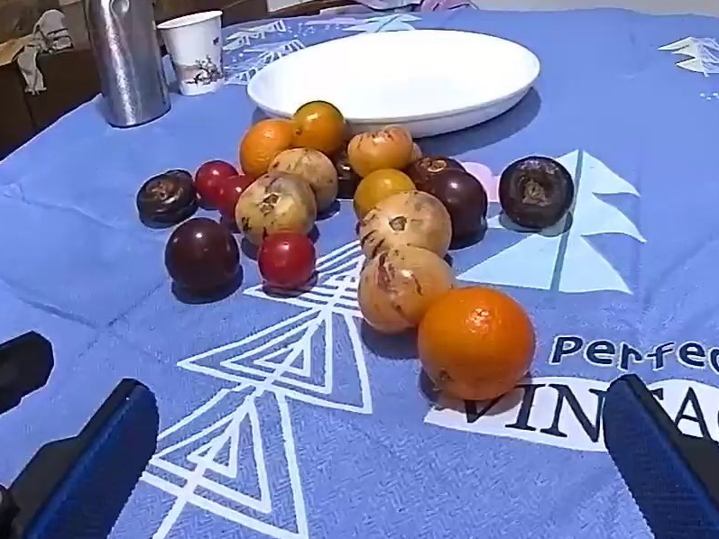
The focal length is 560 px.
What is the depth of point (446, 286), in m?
0.232
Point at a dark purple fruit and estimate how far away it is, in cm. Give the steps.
Pixel: (201, 254)
Opposite edges: (184, 222), (218, 290)
Size in pixels = sqrt((218 - 184)**2 + (290 - 222)**2) = 76 px
Real size ~ 4.0 cm
Depth = focal length * real size / size in pixels = 560 * 4.0 / 76 = 29.5 cm
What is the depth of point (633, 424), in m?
0.094
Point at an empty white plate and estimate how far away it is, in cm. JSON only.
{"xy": [393, 83], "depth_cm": 52.3}
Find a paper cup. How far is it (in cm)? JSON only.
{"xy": [195, 51], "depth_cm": 55.6}
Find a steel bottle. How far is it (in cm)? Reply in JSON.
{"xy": [123, 27], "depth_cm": 47.8}
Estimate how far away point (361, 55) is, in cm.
57.2
